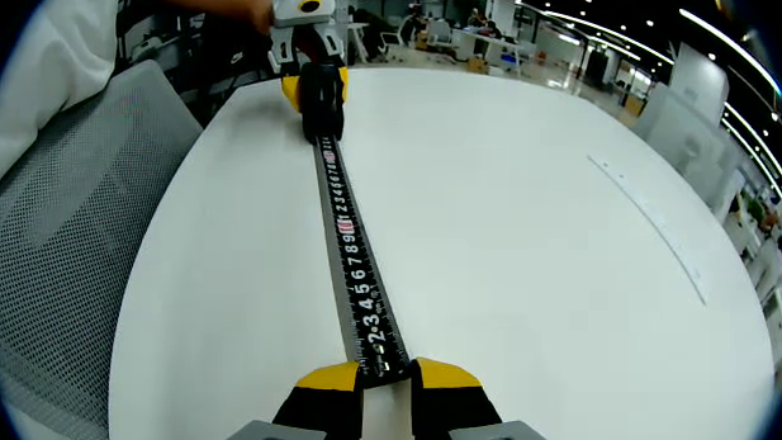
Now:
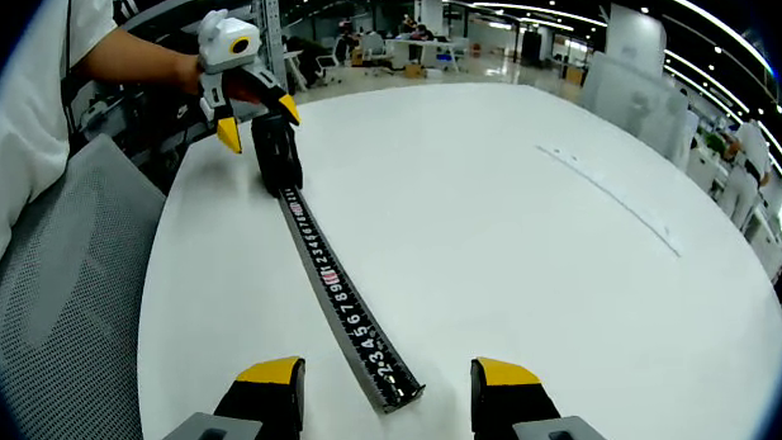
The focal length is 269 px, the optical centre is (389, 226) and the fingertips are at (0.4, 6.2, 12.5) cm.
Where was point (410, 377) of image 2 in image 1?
[401, 352]
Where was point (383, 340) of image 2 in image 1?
[383, 304]
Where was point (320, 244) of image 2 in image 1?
[344, 193]
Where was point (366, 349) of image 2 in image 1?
[363, 309]
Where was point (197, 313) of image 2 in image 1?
[203, 242]
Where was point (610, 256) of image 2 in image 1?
[638, 283]
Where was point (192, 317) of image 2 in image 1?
[197, 245]
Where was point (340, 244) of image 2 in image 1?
[365, 199]
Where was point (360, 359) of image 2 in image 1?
[353, 318]
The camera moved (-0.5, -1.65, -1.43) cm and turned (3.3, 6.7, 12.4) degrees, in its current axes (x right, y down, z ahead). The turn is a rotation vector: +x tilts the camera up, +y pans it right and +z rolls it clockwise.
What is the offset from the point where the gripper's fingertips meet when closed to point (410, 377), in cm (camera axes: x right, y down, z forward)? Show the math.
Match in image 1: (401, 352)
Lens distortion: too large to triangulate
Depth by eye ≈ 13.2 cm
Right of the camera ≈ 1.1 cm
Down from the camera ≈ 8.4 cm
Offset = (right, down, depth) − fingertips = (1.1, 8.4, 13.2) − (0.4, 6.2, 12.5) = (0.7, 2.2, 0.7) cm
Between the fingers? no
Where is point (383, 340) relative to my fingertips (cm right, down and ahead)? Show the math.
Match in image 1: (383, 304)
Lens distortion: too large to triangulate
Depth by eye ≈ 15.3 cm
Right of the camera ≈ -0.4 cm
Down from the camera ≈ 6.9 cm
Offset = (right, down, depth) − fingertips = (-0.4, 6.9, 15.3) − (0.4, 6.2, 12.5) = (-0.8, 0.7, 2.8) cm
Between the fingers? no
